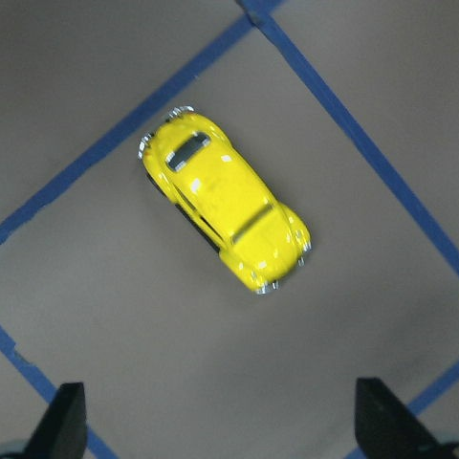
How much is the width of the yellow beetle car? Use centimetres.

4 centimetres

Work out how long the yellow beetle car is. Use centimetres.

11 centimetres

